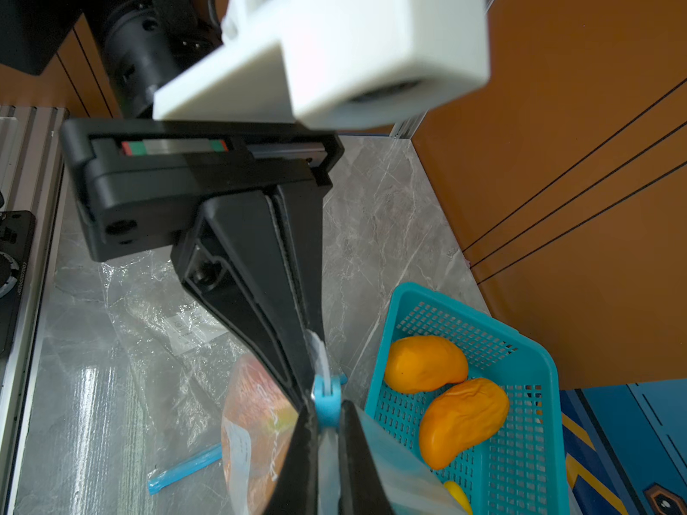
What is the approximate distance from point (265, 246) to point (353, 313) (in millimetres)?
411

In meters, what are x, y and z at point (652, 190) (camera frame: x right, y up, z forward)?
(0.374, 0.076, 0.370)

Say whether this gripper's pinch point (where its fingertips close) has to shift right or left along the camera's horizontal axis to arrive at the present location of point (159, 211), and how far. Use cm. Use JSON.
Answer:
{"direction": "left", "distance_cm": 5.0}

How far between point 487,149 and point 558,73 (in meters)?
0.147

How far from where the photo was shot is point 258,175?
0.098 meters

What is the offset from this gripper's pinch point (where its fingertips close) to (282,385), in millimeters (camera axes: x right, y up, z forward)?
(-20, 2, 18)

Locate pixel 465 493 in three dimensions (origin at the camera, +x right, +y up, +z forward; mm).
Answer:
(171, -312, 425)

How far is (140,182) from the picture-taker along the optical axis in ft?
0.246

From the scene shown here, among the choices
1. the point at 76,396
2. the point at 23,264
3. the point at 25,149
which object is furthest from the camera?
the point at 25,149

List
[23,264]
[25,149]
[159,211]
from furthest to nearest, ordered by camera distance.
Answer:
[25,149]
[23,264]
[159,211]

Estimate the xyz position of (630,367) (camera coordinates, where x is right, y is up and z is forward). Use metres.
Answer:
(0.385, -0.138, 0.412)

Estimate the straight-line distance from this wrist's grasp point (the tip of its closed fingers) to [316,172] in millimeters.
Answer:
100

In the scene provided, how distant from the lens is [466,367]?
0.456m

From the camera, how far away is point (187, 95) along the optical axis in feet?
0.246

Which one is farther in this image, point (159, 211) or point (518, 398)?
point (518, 398)

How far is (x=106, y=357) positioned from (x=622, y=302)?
2.259 feet

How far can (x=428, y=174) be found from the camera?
73.2 cm

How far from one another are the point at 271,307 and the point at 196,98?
0.061m

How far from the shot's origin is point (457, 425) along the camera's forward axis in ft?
1.328

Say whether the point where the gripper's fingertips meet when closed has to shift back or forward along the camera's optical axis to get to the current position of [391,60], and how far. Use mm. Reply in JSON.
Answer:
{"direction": "back", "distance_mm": 54}

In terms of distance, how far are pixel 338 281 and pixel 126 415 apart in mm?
337

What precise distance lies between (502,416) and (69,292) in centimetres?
62.8

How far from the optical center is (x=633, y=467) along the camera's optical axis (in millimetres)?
424

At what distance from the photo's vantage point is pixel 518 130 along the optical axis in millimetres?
509

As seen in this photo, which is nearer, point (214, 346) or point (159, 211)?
point (159, 211)

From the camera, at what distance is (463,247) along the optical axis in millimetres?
654
